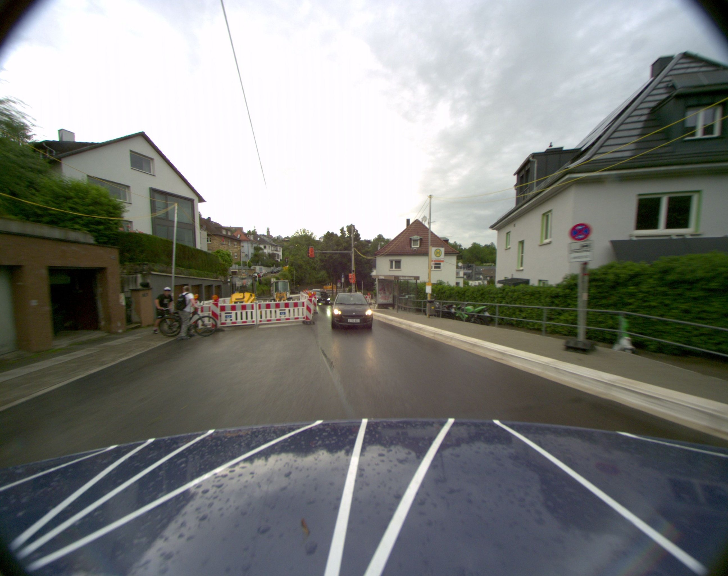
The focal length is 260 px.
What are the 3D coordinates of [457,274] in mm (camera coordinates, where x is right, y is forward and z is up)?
(13450, 37187, 2429)

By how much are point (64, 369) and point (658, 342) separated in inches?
574

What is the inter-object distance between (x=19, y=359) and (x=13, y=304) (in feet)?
4.36

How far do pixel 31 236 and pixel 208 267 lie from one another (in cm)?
1480

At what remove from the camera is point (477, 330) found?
31.2ft

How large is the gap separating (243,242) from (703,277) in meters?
87.2

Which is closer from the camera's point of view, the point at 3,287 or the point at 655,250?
the point at 3,287

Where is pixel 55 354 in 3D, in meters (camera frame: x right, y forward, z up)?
(-8.35, 6.88, -1.71)

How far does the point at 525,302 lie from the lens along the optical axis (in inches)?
409

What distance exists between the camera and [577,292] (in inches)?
331

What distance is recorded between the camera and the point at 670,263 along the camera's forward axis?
648 centimetres

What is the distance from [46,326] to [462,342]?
37.1 ft

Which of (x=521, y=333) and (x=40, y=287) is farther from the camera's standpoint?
(x=521, y=333)

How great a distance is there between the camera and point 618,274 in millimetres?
7467

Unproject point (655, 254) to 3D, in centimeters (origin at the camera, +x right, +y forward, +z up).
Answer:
(922, 812, 114)

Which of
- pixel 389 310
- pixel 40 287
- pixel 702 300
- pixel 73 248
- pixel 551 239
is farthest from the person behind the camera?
pixel 389 310

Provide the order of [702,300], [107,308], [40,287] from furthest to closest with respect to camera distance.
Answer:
1. [107,308]
2. [40,287]
3. [702,300]

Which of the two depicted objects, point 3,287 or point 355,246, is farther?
point 355,246

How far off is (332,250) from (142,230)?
55.9ft

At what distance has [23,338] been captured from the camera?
20.6 ft

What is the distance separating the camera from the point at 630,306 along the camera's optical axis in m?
7.22

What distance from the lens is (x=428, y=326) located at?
34.1 feet

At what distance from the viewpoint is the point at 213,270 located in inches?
887
